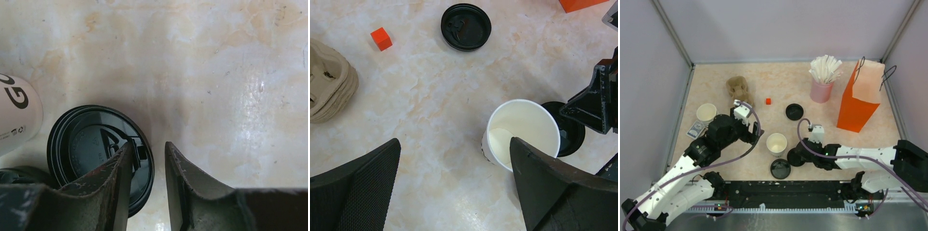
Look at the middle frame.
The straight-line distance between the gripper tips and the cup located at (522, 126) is 7.2 in.
